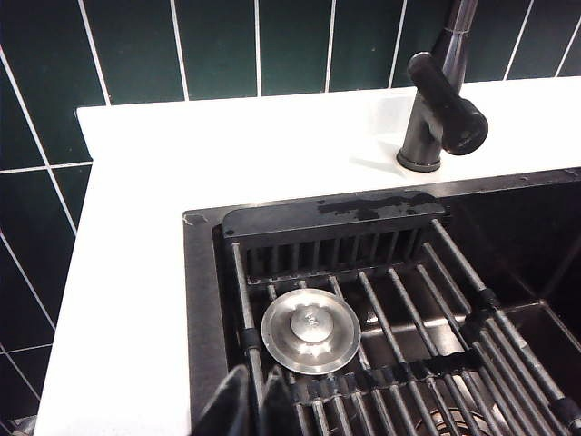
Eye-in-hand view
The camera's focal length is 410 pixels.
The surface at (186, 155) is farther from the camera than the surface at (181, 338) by 18.0 centimetres.
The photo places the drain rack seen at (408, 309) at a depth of 39.4 centimetres.
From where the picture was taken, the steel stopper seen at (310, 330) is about 35.0 centimetres away.
